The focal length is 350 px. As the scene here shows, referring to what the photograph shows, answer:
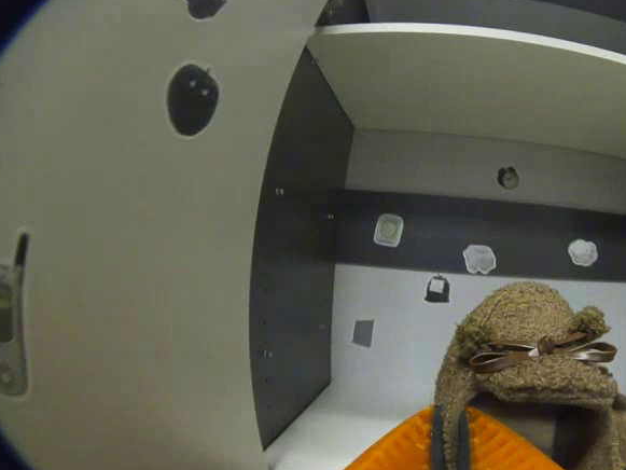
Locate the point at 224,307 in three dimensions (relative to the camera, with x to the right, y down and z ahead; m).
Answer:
(-0.056, 0.047, 0.202)

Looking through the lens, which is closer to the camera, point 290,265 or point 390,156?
point 290,265

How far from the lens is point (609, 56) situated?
0.19 m

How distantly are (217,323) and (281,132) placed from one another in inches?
7.41

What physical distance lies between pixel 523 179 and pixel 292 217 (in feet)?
1.06

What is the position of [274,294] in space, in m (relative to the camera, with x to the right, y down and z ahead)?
(-0.038, 0.061, 0.317)

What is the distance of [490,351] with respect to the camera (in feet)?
0.41

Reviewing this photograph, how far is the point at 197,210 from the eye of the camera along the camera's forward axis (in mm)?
175

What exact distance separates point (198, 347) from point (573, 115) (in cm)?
46.0

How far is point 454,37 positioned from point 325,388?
526 mm

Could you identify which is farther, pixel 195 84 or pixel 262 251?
pixel 262 251

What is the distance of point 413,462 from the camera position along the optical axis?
0.283 ft

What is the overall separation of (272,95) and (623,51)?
508 millimetres

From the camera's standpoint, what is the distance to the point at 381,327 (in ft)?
1.54

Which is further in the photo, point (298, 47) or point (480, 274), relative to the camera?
point (480, 274)

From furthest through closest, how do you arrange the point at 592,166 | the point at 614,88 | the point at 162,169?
the point at 592,166 → the point at 614,88 → the point at 162,169

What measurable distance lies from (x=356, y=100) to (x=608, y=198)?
1.300 feet

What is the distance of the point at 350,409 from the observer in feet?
1.31

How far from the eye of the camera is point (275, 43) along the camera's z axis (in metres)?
0.21

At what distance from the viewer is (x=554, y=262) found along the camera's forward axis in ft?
1.25

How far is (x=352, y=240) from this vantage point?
492mm

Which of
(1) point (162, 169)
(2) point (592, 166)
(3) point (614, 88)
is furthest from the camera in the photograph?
(2) point (592, 166)

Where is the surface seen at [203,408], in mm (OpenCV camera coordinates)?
(-74, 105, 169)
